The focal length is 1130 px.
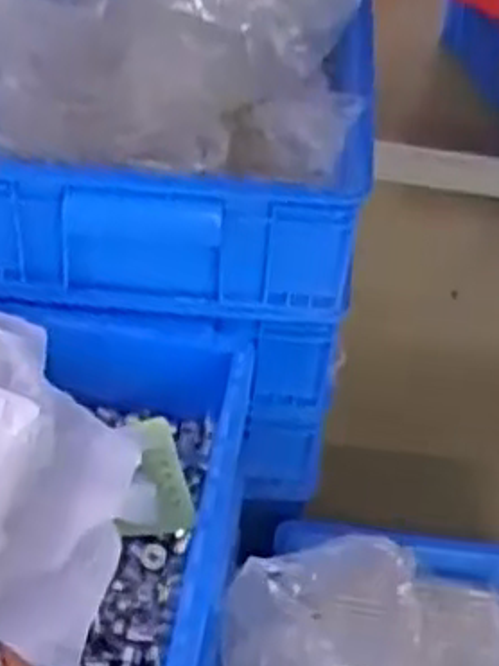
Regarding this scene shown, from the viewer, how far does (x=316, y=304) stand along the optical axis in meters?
0.801

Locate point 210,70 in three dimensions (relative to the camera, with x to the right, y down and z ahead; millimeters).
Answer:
(-29, -189, 847)

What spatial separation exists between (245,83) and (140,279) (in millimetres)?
176

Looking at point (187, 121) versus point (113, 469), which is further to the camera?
point (187, 121)

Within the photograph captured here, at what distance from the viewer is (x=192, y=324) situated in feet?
2.674

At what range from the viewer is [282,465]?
935 millimetres

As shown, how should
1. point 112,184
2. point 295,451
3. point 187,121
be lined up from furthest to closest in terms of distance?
point 295,451, point 187,121, point 112,184

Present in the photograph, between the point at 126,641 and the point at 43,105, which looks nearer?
the point at 126,641

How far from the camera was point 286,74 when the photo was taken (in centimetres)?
87.8

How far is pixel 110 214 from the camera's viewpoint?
2.465 ft

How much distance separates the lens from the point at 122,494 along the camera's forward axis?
65.4 cm

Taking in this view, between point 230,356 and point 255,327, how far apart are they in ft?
0.176

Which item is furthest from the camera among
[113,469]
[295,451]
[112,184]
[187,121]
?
[295,451]

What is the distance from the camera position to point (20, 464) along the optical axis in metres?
0.670

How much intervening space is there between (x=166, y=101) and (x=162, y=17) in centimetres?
6.5

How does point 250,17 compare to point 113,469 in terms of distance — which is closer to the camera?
point 113,469

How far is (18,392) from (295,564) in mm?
201

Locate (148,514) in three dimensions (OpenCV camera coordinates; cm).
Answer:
(-6.4, 11.3, 69.8)

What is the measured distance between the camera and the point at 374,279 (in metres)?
1.506

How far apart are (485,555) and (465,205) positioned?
60.8 cm

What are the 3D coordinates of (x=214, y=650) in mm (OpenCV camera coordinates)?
(-23, 209, 725)

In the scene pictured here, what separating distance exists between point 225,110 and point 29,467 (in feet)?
0.976

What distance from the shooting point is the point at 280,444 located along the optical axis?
2.996 ft
